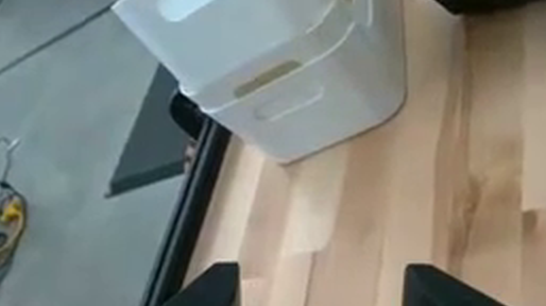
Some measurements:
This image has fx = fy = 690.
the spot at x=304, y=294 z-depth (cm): 45.2
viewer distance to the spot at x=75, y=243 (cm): 257.5
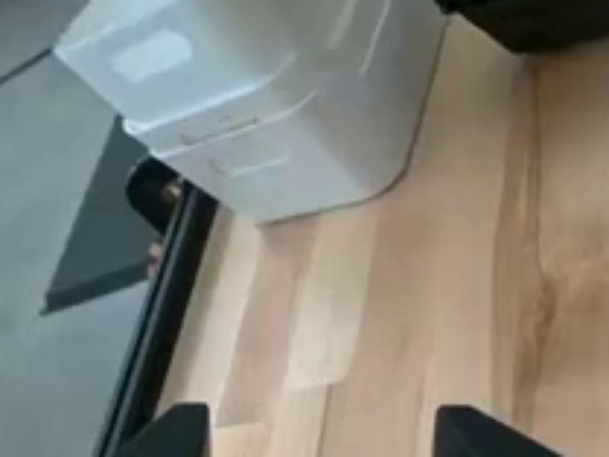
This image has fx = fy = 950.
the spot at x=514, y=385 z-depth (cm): 39.8
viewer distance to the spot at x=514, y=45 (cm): 51.5
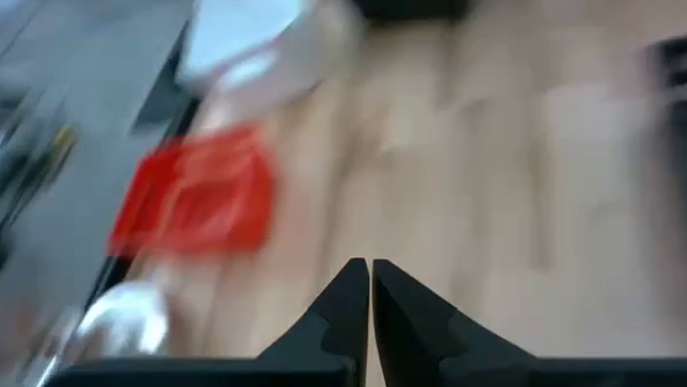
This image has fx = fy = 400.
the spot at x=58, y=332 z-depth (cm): 28.8
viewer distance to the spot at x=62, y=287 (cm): 185.4
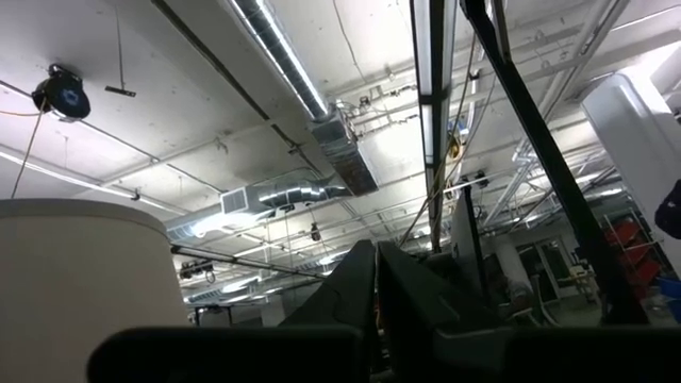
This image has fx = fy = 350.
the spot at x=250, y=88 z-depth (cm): 211.2
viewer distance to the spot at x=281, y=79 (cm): 186.0
